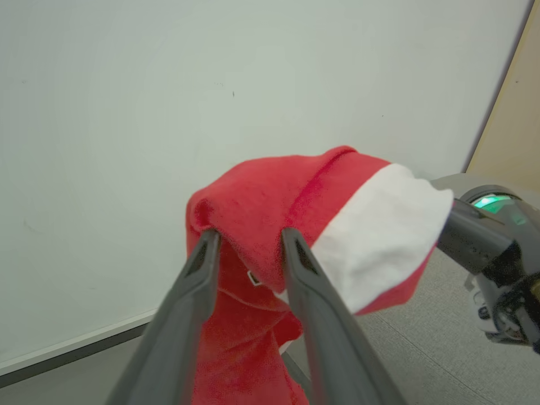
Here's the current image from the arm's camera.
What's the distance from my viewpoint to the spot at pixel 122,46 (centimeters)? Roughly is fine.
44

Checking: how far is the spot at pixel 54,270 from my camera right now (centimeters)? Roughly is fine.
50

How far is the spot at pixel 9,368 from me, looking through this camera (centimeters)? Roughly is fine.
50

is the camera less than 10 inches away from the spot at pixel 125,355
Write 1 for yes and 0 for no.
0

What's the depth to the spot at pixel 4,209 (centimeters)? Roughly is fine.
41

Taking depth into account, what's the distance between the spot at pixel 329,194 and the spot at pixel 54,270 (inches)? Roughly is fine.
24

